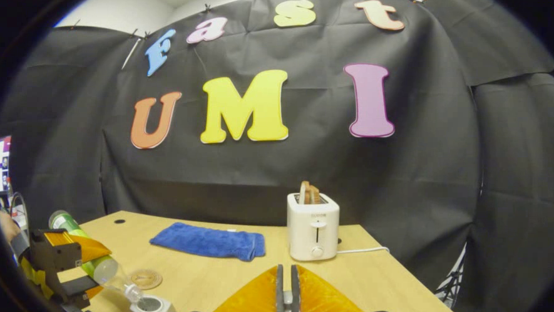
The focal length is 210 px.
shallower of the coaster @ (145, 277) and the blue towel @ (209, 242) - the coaster
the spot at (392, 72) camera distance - 58.9 centimeters
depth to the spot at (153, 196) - 85.5 centimeters
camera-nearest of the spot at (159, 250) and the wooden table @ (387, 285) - the wooden table @ (387, 285)
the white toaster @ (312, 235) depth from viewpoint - 45.1 centimeters
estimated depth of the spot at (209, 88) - 81.8 centimeters
